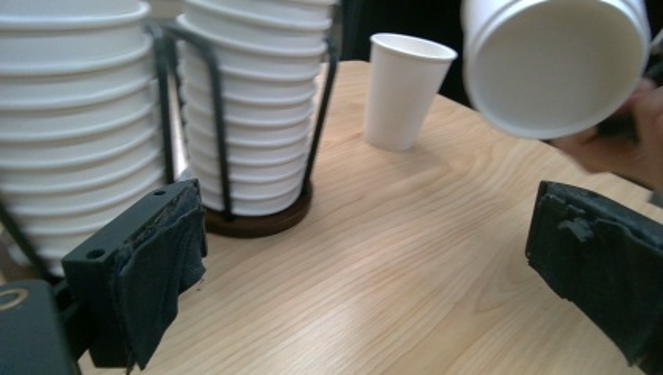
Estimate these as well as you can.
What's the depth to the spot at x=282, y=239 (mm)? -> 246 millimeters
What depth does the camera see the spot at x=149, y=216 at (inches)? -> 2.8 inches
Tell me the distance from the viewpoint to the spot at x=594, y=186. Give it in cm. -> 39.2 centimeters
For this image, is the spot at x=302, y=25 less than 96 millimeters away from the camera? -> No
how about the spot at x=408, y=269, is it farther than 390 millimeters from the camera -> No
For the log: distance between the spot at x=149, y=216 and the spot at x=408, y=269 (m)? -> 0.201 meters
